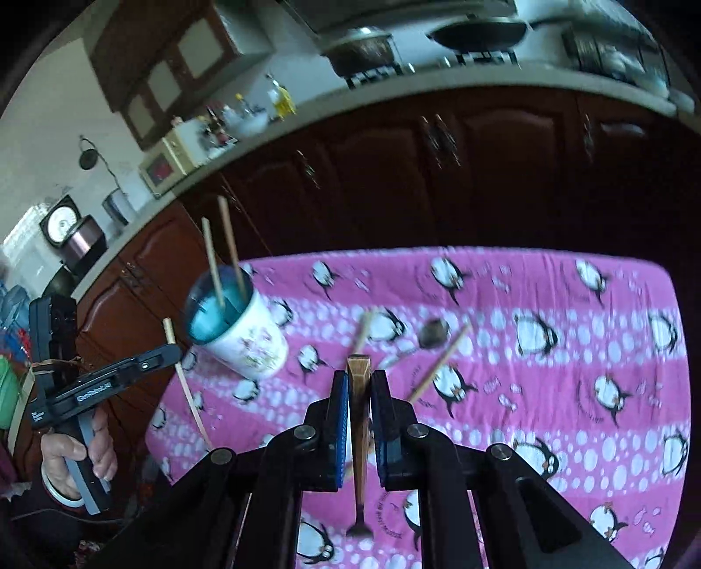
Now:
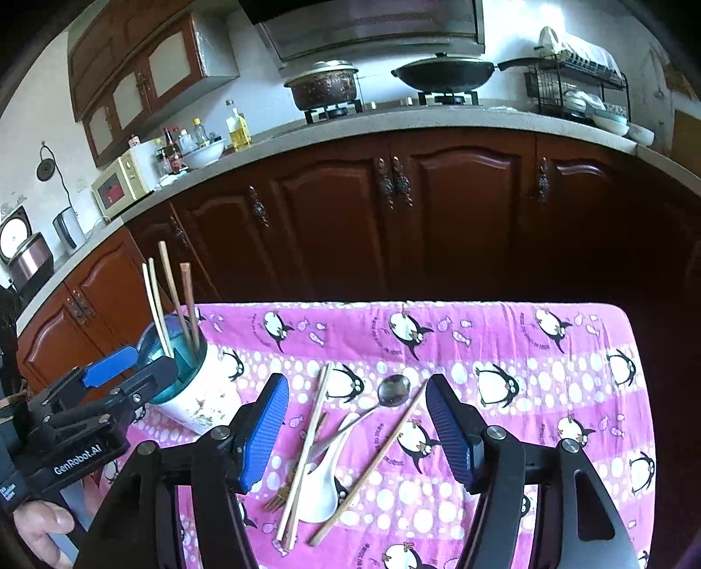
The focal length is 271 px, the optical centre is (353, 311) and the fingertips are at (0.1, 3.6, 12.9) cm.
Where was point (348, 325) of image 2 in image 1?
[392, 271]
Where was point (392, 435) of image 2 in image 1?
[429, 377]
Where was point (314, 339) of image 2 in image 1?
[359, 286]
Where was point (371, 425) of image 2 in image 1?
[409, 367]
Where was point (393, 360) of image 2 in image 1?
[434, 304]
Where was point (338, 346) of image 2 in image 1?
[382, 291]
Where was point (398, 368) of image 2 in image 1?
[439, 312]
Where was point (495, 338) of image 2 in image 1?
[535, 287]
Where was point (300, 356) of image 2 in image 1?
[346, 303]
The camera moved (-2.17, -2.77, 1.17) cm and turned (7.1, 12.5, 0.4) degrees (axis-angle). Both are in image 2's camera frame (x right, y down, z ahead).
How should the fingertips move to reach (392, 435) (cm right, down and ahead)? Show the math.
In image 1: (429, 377)
Lens distortion: too large to triangulate
Depth ≈ 27.2 cm
Right of the camera ≈ 4.3 cm
Down from the camera ≈ 13.6 cm
From the fingertips = (right, down, depth) - fingertips = (4.3, 13.6, 27.2) - (0.1, 3.6, 12.9) = (4.2, 10.0, 14.3) cm
Between the fingers? no
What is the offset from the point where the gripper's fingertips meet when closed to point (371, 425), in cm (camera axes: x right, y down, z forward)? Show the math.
In image 1: (409, 367)
Lens distortion: too large to triangulate
Depth ≈ 28.9 cm
Right of the camera ≈ 2.1 cm
Down from the camera ≈ 13.0 cm
From the fingertips = (right, down, depth) - fingertips = (2.1, 13.0, 28.9) - (0.1, 3.6, 12.9) = (2.0, 9.4, 16.0) cm
Between the fingers? no
